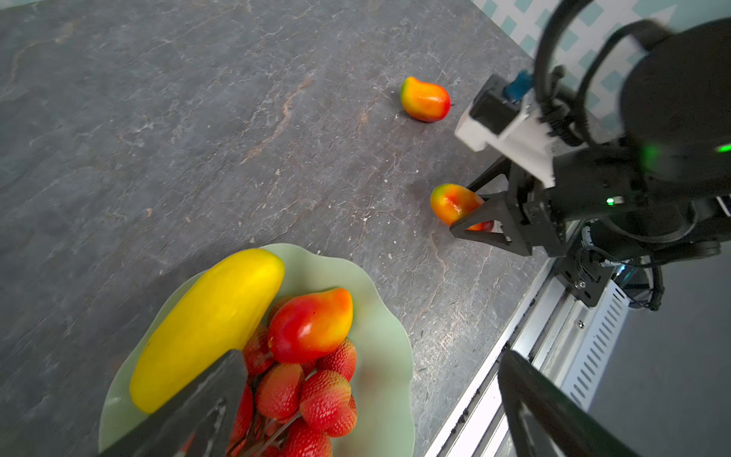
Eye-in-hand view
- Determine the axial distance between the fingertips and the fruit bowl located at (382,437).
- 55 millimeters or so.
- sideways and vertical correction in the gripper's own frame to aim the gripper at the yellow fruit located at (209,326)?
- Move the gripper 105 millimeters left and 47 millimeters down.
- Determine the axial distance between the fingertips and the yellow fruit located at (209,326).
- 62 millimeters or so.
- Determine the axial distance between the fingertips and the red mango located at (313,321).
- 88 millimeters or so.
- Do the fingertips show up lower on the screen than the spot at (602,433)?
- No.
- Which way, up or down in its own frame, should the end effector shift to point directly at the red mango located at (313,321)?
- To aim directly at the red mango located at (313,321), the end effector must shift, in its own frame, down.
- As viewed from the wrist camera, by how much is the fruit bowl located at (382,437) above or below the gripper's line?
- A correction of 163 millimeters down.
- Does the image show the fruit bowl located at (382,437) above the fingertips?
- No.
